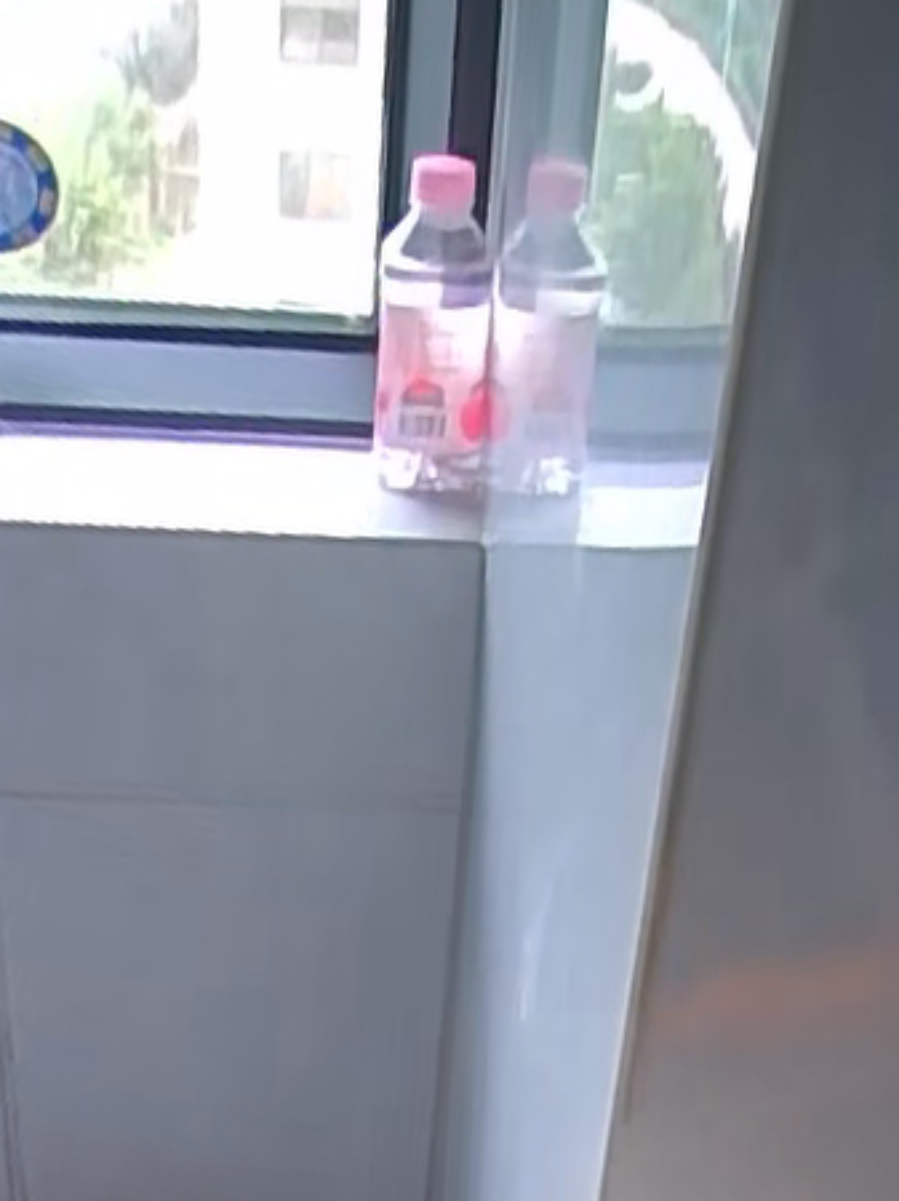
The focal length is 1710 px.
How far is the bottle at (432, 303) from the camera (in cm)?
82.2
